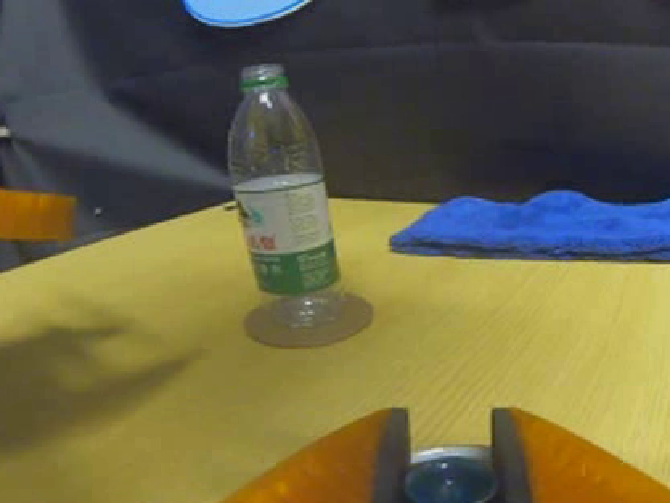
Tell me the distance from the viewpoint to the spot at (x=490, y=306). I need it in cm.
39.2 cm

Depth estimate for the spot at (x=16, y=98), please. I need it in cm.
105.5 cm

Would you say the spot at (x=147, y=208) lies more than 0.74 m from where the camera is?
yes

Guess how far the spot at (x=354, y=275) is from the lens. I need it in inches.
19.5 in

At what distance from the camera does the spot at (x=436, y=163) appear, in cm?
66.6 cm

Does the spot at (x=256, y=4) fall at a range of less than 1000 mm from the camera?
yes

